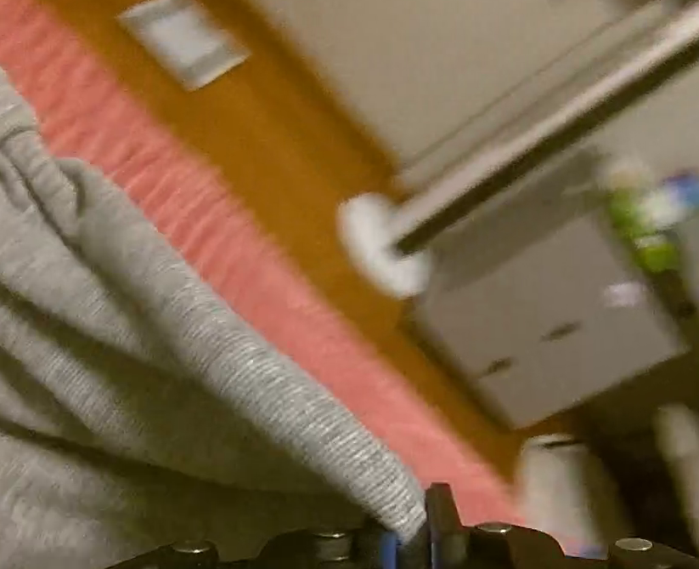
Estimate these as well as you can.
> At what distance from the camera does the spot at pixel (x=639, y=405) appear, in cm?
148.7
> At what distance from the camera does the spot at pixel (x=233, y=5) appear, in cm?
162.4
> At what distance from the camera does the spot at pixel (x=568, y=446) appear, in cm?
157.8
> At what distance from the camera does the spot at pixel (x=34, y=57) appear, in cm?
36.7
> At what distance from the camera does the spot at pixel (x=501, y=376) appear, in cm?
150.2
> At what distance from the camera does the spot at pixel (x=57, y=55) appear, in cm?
38.2
